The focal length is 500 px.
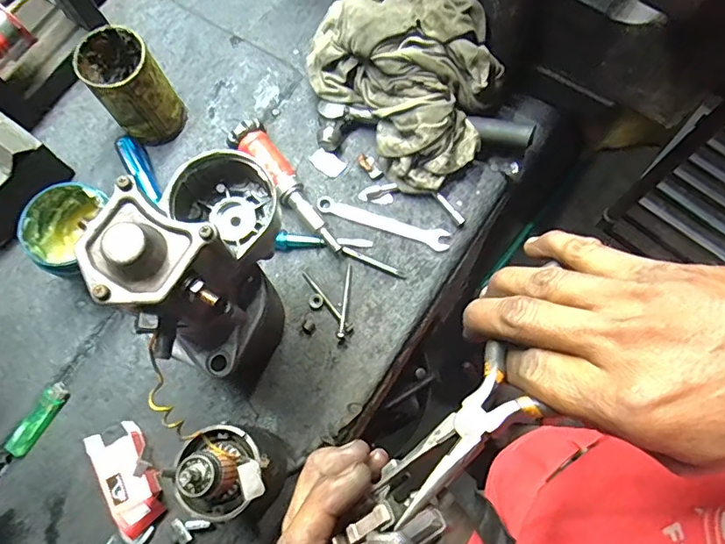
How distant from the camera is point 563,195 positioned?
1.53 meters

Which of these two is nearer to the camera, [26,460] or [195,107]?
[26,460]

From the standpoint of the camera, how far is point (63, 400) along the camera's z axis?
534 millimetres

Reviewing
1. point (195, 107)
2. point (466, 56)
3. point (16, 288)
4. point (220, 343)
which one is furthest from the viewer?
point (195, 107)

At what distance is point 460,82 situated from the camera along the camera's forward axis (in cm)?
53.9

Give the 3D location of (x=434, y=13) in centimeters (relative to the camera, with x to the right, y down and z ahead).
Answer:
(7.2, -26.0, 50.4)

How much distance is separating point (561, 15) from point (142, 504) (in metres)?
0.63

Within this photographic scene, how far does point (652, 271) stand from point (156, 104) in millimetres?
531

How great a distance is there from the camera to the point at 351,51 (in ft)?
1.79

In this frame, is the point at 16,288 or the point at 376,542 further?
the point at 16,288

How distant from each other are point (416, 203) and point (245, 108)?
24.9cm

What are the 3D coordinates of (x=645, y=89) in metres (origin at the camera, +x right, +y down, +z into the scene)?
(0.294, -0.190, 0.520)

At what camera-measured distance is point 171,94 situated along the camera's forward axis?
582mm

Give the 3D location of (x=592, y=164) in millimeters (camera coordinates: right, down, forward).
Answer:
(701, -328, 1526)

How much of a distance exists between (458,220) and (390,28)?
21.5 centimetres

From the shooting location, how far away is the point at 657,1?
380 millimetres

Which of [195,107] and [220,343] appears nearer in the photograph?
[220,343]

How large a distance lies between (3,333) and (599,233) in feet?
4.96

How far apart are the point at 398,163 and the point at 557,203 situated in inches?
43.60

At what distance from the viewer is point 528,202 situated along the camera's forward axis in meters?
1.51

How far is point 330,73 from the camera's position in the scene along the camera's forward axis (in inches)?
22.92

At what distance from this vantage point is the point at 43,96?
0.61 metres

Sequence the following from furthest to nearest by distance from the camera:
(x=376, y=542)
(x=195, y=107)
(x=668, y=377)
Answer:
(x=195, y=107) → (x=376, y=542) → (x=668, y=377)
